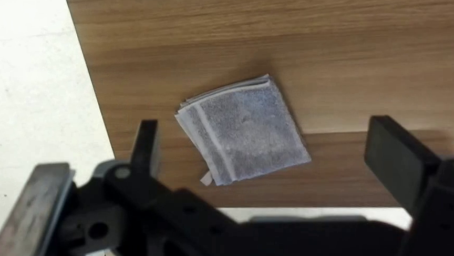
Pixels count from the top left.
The camera is separated from the brown table at (x=336, y=31) by 22 in.
The width across the towel at (x=249, y=131) works out to 6 in.
